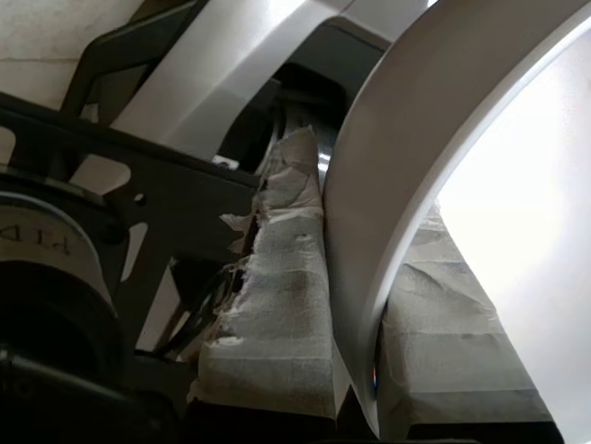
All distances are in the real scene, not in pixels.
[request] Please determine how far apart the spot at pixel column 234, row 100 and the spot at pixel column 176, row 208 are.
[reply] ~25.0 cm
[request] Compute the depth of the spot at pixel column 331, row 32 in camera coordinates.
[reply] ~51.5 cm
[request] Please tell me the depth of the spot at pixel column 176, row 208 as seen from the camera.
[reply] ~29.0 cm
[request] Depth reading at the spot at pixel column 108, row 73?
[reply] ~50.2 cm
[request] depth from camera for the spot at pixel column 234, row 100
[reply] ~51.8 cm
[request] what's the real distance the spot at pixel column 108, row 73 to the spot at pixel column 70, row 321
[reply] ~35.1 cm
